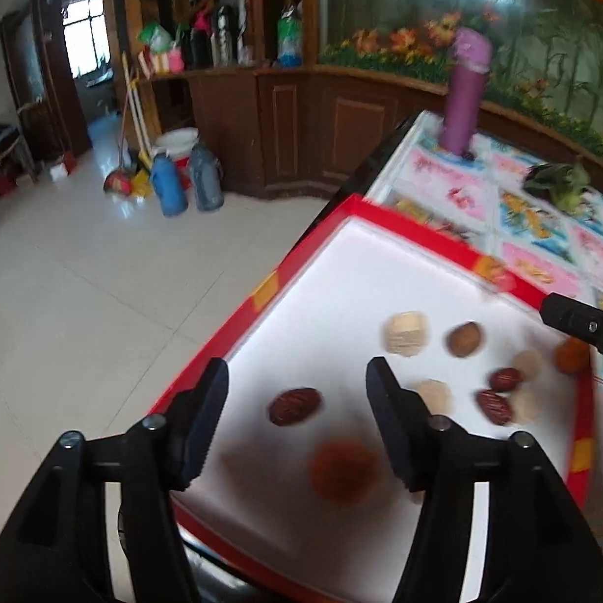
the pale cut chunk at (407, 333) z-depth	16.9 centimetres
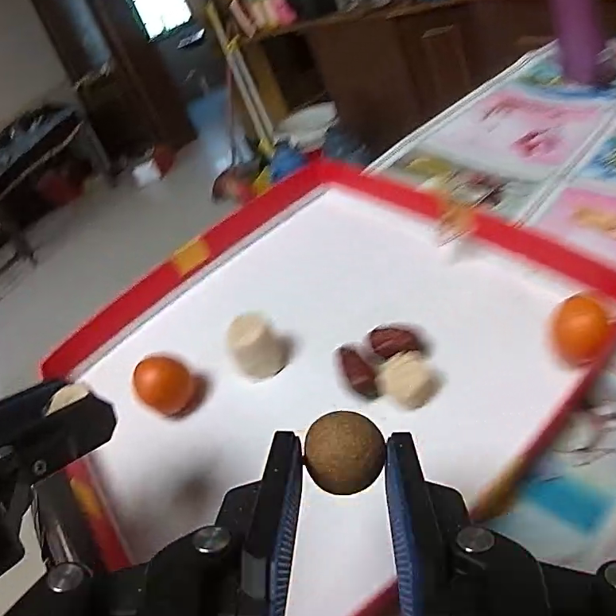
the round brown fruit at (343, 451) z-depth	11.1 centimetres
